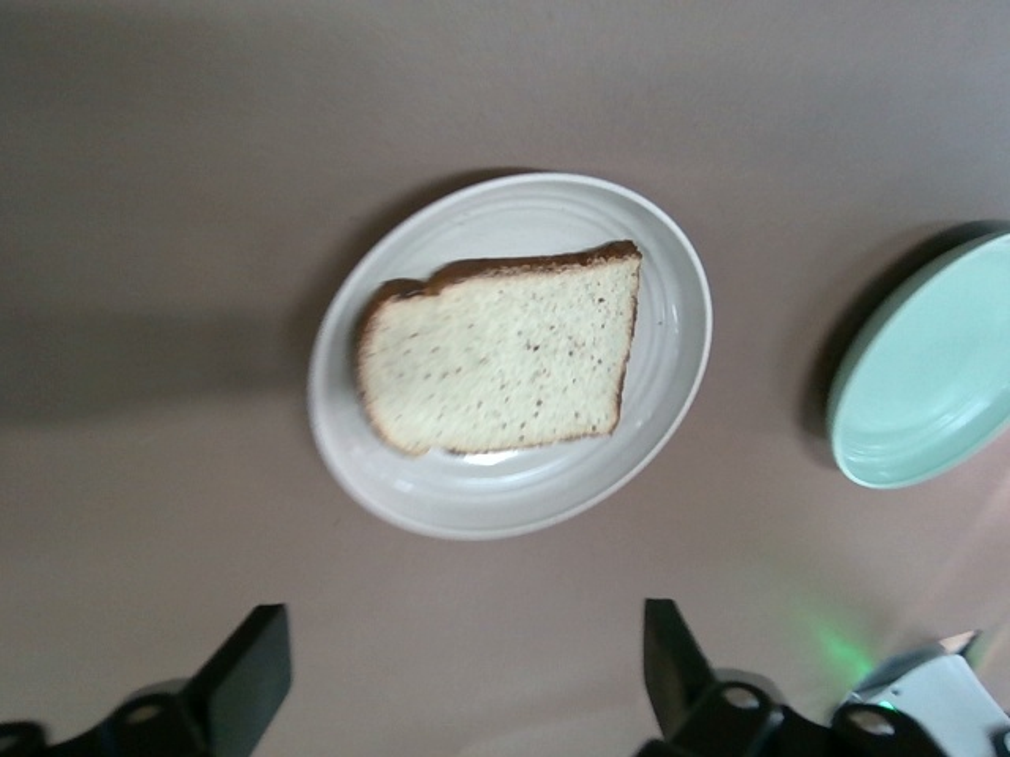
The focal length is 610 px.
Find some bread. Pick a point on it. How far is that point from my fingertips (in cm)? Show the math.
Where the fingertips would meet: pixel (471, 616), depth ~ 16.4 cm
Bread: pixel (501, 354), depth ~ 29.5 cm
Ahead = object depth - fingertip depth = 29.5 - 16.4 = 13.1 cm
Right of the fingertips ~ 0.6 cm
Down from the fingertips ~ -7.7 cm
Distance = sqrt(ahead**2 + right**2 + down**2) = sqrt(13.1**2 + 0.6**2 + (-7.7)**2) = 15.2 cm
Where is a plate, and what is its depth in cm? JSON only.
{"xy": [674, 314], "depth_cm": 31.7}
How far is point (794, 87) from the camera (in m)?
0.286
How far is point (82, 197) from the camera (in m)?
0.220
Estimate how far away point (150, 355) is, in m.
0.258
